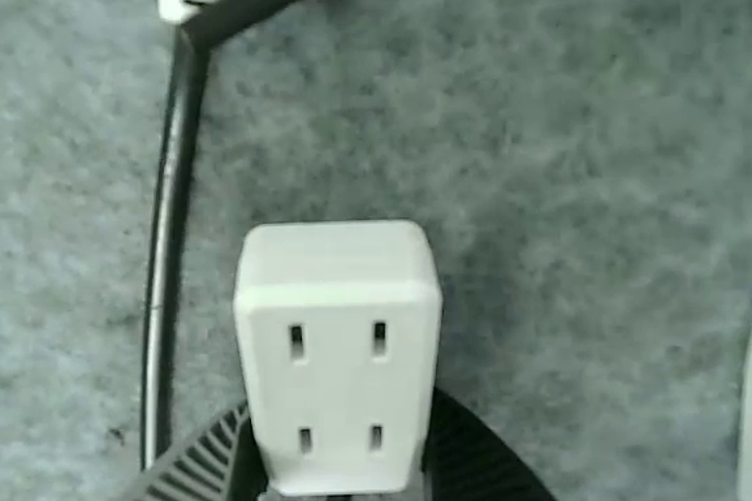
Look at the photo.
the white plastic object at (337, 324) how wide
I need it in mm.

Approximately 29 millimeters.

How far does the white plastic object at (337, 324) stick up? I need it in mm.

Approximately 18 millimeters.

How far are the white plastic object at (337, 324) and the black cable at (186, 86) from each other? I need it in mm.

Approximately 40 millimeters.

